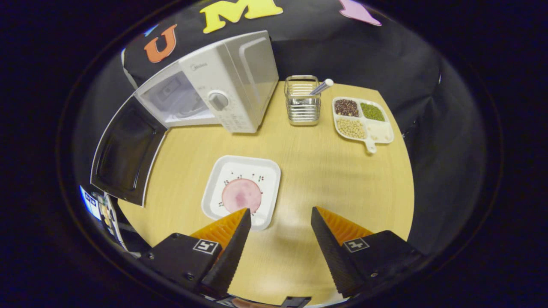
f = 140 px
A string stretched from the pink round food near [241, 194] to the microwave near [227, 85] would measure 224 millimetres.
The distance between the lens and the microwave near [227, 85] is 185 millimetres.
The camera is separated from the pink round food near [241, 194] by 253 millimetres.
